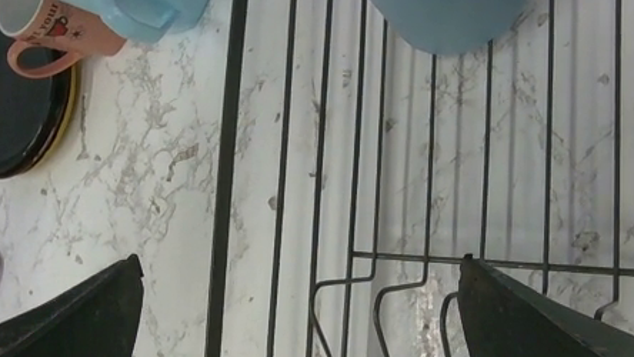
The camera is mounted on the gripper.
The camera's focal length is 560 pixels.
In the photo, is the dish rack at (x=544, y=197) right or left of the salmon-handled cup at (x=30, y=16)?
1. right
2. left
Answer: 1.
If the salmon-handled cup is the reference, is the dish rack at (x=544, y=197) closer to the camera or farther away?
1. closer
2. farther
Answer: 1.
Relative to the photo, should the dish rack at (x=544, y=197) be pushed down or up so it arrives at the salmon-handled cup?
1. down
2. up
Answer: 2.
